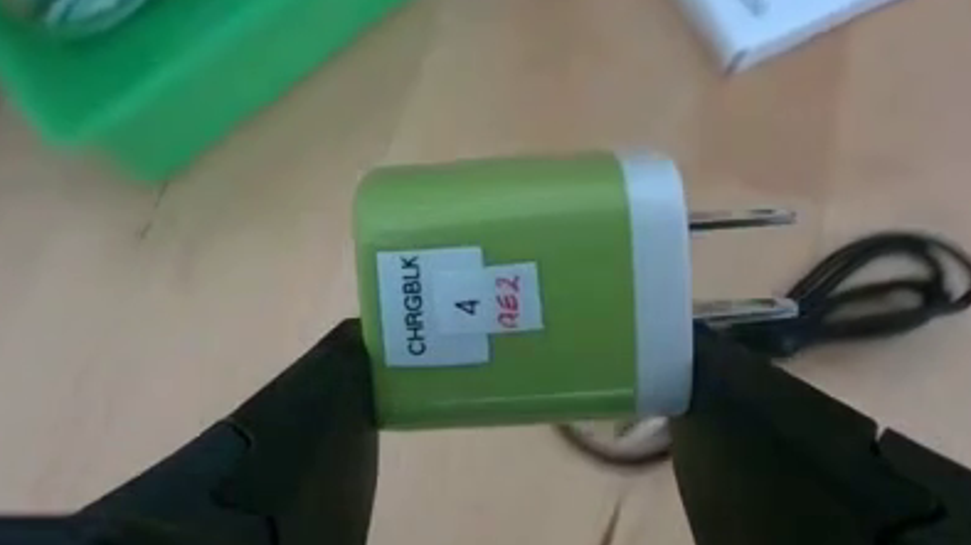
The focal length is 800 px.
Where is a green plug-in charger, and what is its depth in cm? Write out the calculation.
Position in the image: (523, 250)
Edges: (569, 160), (583, 418)
Apparent size = √((583 − 569)² + (418 − 160)²) = 258 px
True size ≈ 3.0 cm
Depth = focal length × true size / apparent size = 800 × 3.0 / 258 = 9.3 cm
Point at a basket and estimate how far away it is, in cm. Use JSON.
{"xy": [139, 94], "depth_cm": 21.7}
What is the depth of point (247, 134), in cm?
27.3
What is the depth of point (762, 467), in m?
0.07
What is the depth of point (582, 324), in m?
0.09
